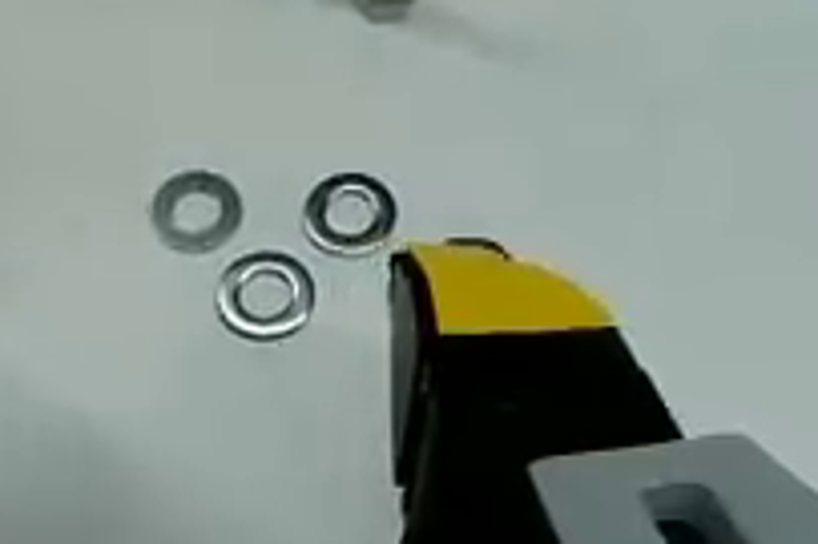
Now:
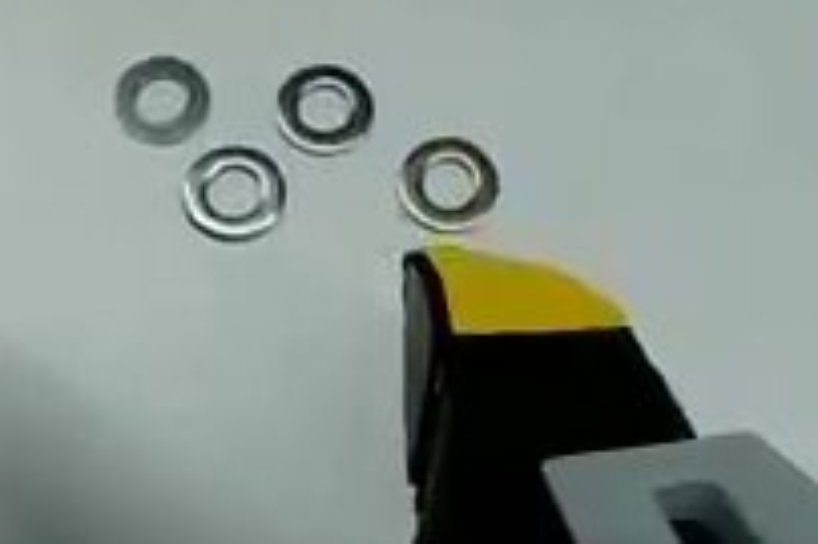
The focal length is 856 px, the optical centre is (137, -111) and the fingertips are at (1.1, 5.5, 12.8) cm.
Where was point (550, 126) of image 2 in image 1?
[568, 216]
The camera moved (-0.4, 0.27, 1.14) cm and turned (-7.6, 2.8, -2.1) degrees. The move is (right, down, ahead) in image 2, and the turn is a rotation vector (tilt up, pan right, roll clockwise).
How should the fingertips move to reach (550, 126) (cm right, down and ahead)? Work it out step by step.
In image 1: (568, 216)
Lens distortion: too large to triangulate
Depth by eye: about 15.4 cm
Right of the camera: about 8.3 cm
Down from the camera: about 4.8 cm
Offset = (right, down, depth) - fingertips = (8.3, 4.8, 15.4) - (1.1, 5.5, 12.8) = (7.2, -0.7, 2.6) cm
Would the fingertips close on that exact spot? no
